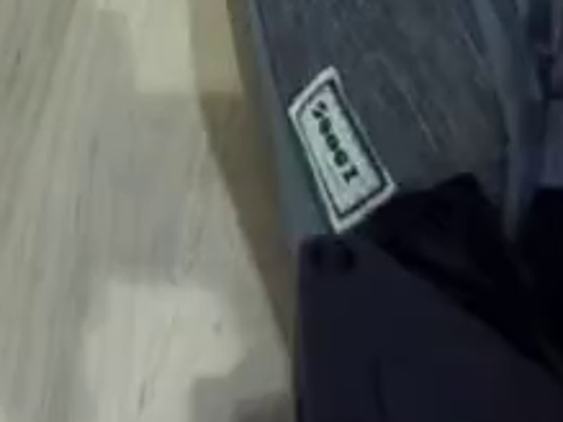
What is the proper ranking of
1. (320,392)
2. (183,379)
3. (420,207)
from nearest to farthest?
(320,392)
(420,207)
(183,379)

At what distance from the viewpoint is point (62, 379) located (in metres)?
0.238

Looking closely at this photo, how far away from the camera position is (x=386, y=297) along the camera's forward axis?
149mm

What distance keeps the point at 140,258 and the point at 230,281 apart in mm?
25

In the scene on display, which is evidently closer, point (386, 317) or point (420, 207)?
point (386, 317)

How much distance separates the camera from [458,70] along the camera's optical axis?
0.199 metres

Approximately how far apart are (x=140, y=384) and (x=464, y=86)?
4.37 inches

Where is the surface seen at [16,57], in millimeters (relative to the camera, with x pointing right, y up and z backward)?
(-79, 46, -276)

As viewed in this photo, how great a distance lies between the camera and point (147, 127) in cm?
27.4

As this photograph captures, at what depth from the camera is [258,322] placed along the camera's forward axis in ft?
0.833

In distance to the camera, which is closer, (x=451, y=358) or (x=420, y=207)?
(x=451, y=358)

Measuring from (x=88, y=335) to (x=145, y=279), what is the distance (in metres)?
0.021

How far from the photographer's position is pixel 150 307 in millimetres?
250

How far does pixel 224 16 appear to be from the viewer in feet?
0.977

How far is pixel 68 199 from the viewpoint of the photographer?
0.259m

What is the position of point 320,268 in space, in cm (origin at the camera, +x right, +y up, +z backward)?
(0.6, -0.9, -15.4)

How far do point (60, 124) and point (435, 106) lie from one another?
0.376ft

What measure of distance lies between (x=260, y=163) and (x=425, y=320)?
13.7 cm

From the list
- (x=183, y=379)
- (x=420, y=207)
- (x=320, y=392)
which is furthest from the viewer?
(x=183, y=379)

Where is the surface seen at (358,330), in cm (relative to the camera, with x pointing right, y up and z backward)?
(1.2, -1.8, -14.3)

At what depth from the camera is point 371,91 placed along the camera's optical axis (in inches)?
8.70

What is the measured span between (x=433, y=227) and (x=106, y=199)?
4.68 inches
